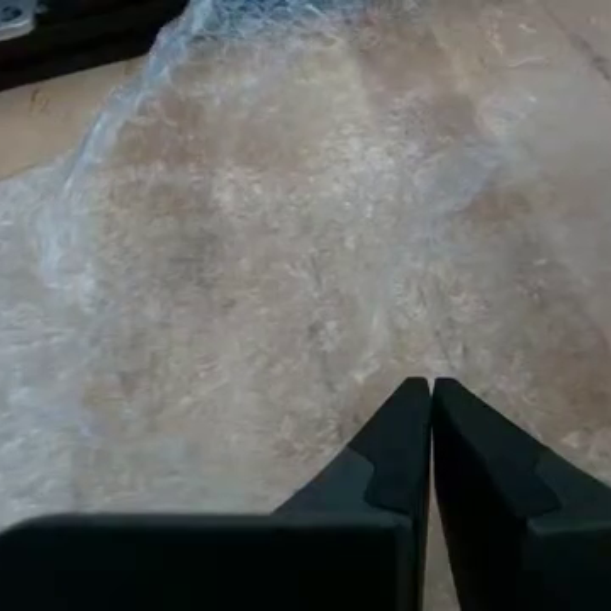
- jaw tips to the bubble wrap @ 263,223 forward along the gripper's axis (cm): 8.5
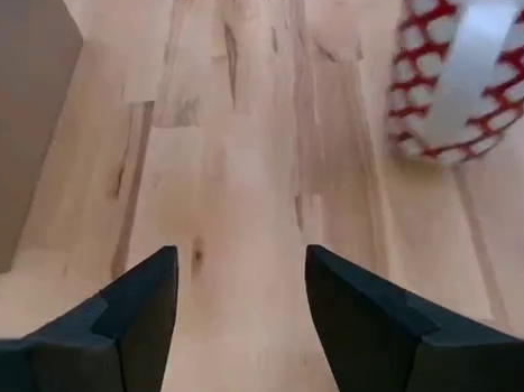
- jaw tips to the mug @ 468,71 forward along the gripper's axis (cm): 9.1
